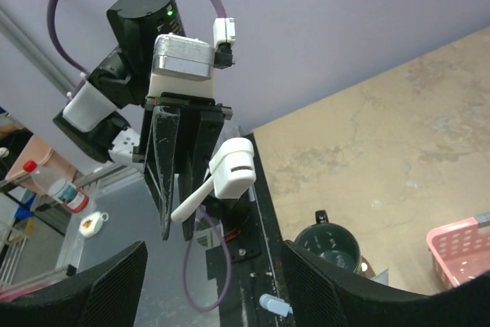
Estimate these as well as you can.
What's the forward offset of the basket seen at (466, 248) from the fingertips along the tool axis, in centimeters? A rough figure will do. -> That'd be 14 centimeters.
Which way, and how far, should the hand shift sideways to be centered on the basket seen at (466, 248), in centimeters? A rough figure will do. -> Around 35 centimeters to the right.
